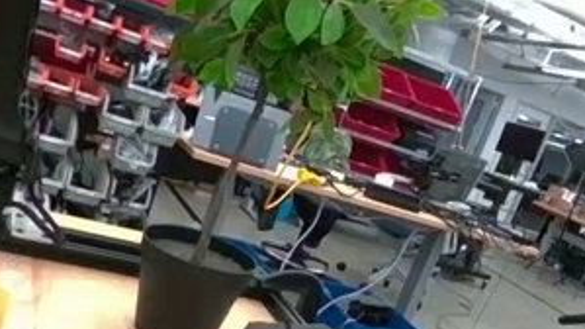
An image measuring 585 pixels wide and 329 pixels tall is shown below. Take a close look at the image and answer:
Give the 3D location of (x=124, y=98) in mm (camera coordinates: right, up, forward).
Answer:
(-640, 246, 2356)

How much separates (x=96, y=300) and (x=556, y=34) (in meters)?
5.514

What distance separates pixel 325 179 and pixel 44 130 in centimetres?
120.7

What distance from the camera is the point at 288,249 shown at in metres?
3.523

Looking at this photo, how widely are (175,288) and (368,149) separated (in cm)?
356.5

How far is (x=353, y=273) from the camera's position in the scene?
3.844m

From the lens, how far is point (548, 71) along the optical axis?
5.503 m

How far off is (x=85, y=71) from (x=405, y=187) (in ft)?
5.583

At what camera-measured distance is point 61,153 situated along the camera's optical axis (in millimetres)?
2455

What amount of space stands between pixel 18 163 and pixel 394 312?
8.588ft

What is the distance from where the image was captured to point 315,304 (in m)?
0.888

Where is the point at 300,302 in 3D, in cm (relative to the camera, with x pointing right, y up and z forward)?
(0.9, -19.0, 85.7)

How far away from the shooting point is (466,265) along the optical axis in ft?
14.907

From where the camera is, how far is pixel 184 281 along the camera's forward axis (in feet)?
1.915

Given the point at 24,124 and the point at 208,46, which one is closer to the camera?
the point at 208,46

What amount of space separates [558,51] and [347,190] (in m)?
3.584

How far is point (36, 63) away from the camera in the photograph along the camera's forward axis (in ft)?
7.513

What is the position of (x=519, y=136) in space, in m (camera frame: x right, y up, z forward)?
(1.565, 0.183, 4.619)

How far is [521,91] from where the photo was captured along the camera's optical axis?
562.0 cm
